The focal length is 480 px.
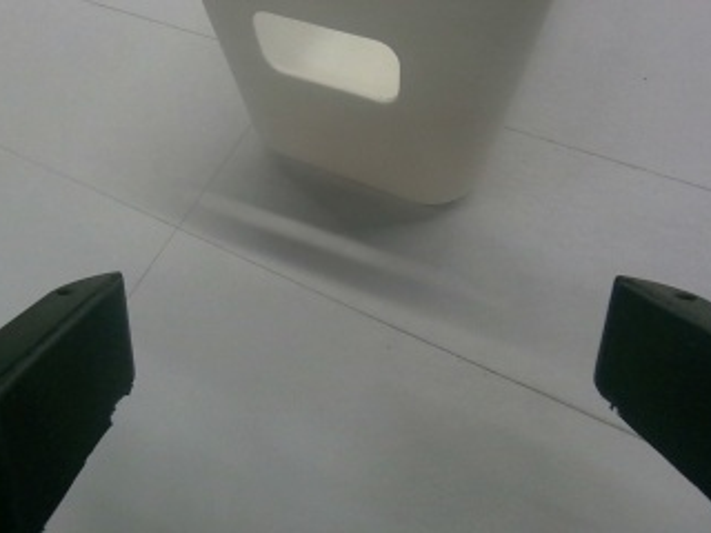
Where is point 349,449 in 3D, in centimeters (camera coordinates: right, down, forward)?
(-0.2, 5.5, 14.5)

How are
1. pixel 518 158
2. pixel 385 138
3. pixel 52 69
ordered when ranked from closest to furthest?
pixel 385 138
pixel 518 158
pixel 52 69

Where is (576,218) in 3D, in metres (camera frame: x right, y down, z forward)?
(0.077, -0.017, 0.176)

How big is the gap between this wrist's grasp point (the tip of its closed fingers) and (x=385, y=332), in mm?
51

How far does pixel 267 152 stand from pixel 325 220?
0.041m

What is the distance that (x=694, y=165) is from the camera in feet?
0.603

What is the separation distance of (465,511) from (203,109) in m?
0.180

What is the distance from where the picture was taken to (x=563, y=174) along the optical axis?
184mm

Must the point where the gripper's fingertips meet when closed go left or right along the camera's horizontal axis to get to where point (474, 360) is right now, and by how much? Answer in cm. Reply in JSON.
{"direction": "right", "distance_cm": 3.7}

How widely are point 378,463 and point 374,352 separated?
0.034 metres

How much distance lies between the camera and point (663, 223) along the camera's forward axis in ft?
0.572

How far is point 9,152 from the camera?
0.652ft

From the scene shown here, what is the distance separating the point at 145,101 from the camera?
0.680 feet

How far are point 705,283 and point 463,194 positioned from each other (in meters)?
0.082

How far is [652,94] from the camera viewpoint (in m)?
0.199

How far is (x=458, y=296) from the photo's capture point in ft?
0.541

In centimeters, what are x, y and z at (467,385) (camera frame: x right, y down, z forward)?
(3.4, 3.7, 15.3)

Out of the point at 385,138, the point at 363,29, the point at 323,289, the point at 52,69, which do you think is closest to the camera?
the point at 363,29

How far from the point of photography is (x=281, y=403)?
15.2 cm

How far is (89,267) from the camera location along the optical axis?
17.4cm

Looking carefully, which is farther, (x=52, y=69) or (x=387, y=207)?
(x=52, y=69)

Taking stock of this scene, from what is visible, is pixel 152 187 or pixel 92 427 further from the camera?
pixel 152 187

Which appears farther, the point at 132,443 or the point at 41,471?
the point at 132,443

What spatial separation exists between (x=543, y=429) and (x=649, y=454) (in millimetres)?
29

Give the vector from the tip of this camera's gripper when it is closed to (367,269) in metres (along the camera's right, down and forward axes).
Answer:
(0.004, -0.005, 0.057)

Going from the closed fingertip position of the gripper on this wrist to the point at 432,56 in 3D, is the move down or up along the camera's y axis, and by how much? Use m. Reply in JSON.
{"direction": "up", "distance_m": 0.054}

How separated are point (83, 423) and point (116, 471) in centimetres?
8.7
